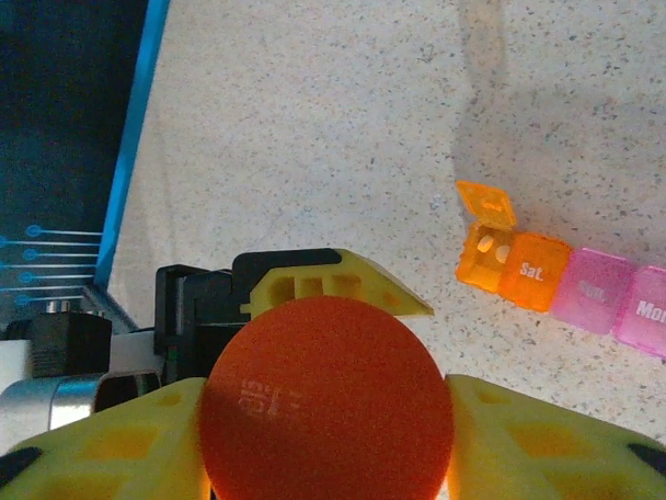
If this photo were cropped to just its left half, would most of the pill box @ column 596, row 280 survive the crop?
no
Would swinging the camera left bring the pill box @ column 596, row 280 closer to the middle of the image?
no
